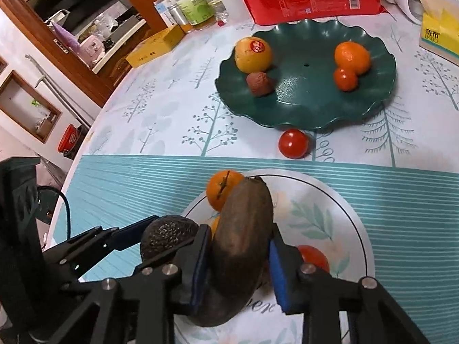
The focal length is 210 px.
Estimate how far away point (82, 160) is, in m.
0.412
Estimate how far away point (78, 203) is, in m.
0.335
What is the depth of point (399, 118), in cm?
16.7
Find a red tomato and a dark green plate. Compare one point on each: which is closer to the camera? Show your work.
Red tomato: at (292, 142), depth ≈ 18.1 cm
Dark green plate: at (305, 99), depth ≈ 21.8 cm
Compare the depths: 18.1 < 21.8
Closer to the camera: red tomato
